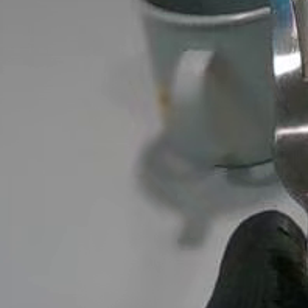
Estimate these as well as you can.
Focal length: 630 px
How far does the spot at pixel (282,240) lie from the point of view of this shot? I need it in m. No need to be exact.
around 0.08 m
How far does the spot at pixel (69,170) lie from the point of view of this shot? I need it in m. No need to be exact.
around 0.34 m
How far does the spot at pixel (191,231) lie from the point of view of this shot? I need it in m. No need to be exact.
around 0.28 m
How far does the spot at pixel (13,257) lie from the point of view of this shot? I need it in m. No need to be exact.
around 0.29 m
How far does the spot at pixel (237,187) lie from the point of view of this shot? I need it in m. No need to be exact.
around 0.30 m
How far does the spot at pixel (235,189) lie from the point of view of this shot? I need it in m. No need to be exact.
around 0.30 m
